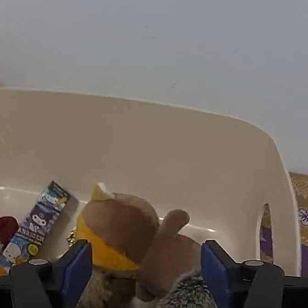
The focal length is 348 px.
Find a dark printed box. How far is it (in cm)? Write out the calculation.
Position in the image: (38, 228)
Edge pixels: (23, 220), (47, 236)
Size in the image = sqrt((47 - 23)**2 + (236 - 220)**2) = 29 px
Actual size ~ 2.5 cm
Depth = focal length * actual size / size in the image = 348 * 2.5 / 29 = 30.0 cm
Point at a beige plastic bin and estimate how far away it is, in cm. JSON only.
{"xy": [107, 103], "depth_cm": 29.5}
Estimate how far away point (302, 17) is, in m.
0.33
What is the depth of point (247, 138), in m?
0.27
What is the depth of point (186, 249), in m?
0.24
